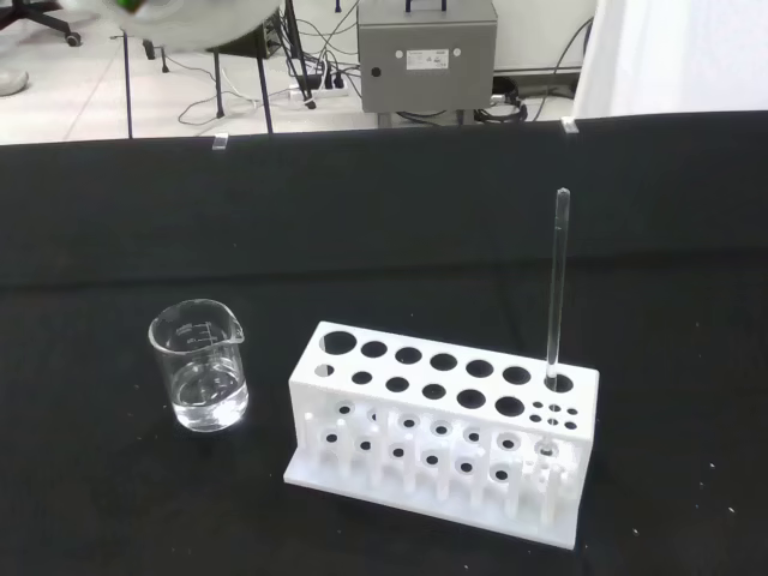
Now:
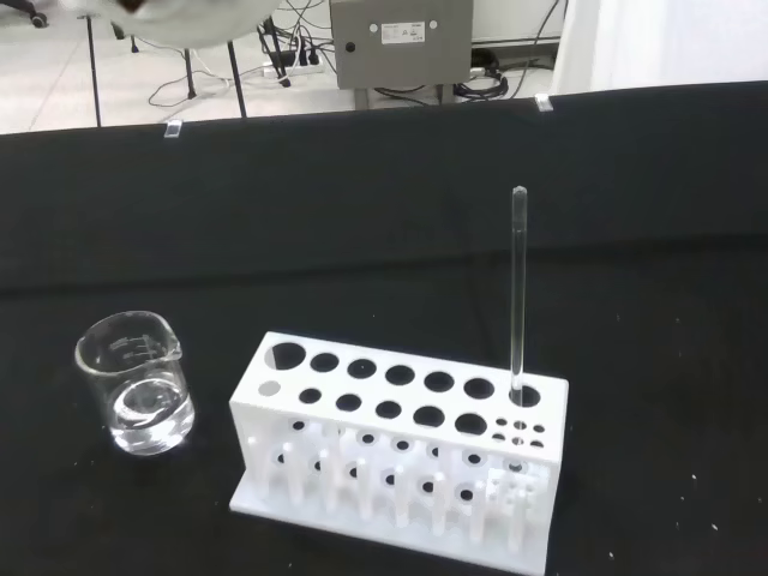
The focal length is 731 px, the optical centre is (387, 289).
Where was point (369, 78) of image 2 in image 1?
[393, 102]
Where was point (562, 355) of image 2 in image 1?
[589, 354]
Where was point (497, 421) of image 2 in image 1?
[534, 404]
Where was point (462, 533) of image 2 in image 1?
[498, 507]
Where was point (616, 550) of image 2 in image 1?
[640, 527]
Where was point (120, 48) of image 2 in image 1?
[151, 68]
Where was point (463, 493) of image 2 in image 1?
[498, 474]
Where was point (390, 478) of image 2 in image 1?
[431, 458]
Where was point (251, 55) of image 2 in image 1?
[278, 78]
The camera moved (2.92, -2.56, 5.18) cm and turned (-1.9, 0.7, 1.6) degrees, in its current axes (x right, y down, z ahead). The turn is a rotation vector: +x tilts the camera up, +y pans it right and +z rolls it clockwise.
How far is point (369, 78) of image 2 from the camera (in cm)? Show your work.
Same point in image 1: (393, 102)
Lens distortion: small
With the camera's turn undone = (393, 102) rotated by (1.9, -0.7, -1.6) degrees = (378, 76)
Disparity in x = 378 - 369 = 9 px, too small to triangulate
Depth by eye ≈ 243.4 cm
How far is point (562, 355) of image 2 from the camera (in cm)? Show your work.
Same point in image 1: (589, 354)
Lens distortion: small
With the camera's turn undone = (589, 354) rotated by (1.9, -0.7, -1.6) degrees = (580, 324)
Disparity in y = 324 - 355 = -31 px
Pixels from centre = 324 - 289 = 35 px
Depth = (focal length · move down - pixels from centre · move ahead) / disparity = (731 · (-2.56) - 35 · 5.18) / (-31) = (-1871.36 - 181.3) / (-31) = -2052.66 / (-31) = 66.2 cm
